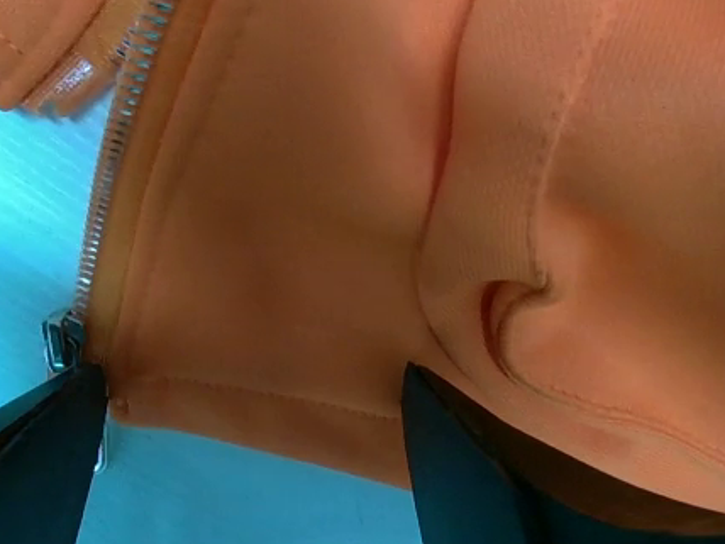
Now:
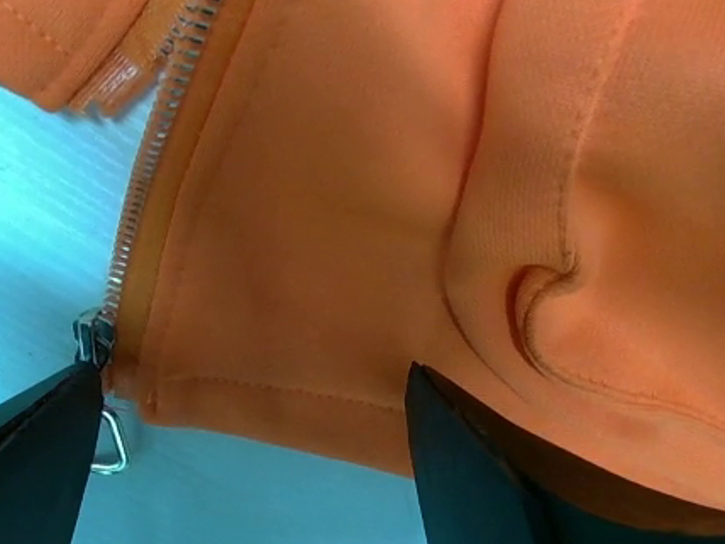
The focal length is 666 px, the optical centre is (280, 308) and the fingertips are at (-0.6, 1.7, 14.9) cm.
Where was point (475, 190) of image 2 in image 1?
[444, 206]
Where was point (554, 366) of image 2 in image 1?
[528, 377]
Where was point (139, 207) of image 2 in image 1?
[105, 207]
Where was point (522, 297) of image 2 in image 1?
[496, 307]
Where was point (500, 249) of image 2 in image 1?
[471, 265]
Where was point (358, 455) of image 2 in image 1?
[336, 460]
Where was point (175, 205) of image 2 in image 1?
[141, 207]
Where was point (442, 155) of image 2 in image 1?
[412, 168]
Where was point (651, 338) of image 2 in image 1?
[628, 353]
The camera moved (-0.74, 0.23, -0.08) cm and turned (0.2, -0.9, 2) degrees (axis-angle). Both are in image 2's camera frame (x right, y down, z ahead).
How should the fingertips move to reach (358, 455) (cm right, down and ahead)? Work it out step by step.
Same point in image 1: (336, 460)
Lens distortion: small
With the camera's turn undone = (336, 460) rotated by (-0.2, 0.9, -2) degrees = (352, 460)
Shift in x = 352 - 358 = -6 px, too small to triangulate
Depth ≈ 15.7 cm
Right of the camera = (x - centre x) × depth / focal length = (358 - 280) × 15.7 / 666 = 1.8 cm
Down from the camera = (y - centre y) × depth / focal length = (455 - 308) × 15.7 / 666 = 3.5 cm
From the fingertips = (right, down, depth) - fingertips = (1.8, 3.5, 15.7) - (-0.6, 1.7, 14.9) = (2.4, 1.8, 0.8) cm
Would closing now pinch that exact spot? maybe
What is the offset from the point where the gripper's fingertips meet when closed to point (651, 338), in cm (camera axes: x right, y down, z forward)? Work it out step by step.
Same point in image 1: (628, 353)
Lens distortion: small
With the camera's turn undone = (628, 353) rotated by (-0.2, 0.9, -2) degrees = (643, 343)
Shift in x = 643 - 651 = -8 px, too small to triangulate
Depth ≈ 13.6 cm
Right of the camera = (x - centre x) × depth / focal length = (651 - 280) × 13.6 / 666 = 7.6 cm
Down from the camera = (y - centre y) × depth / focal length = (338 - 308) × 13.6 / 666 = 0.6 cm
From the fingertips = (right, down, depth) - fingertips = (7.6, 0.6, 13.6) - (-0.6, 1.7, 14.9) = (8.2, -1.1, -1.3) cm
Would closing now pinch that exact spot? no
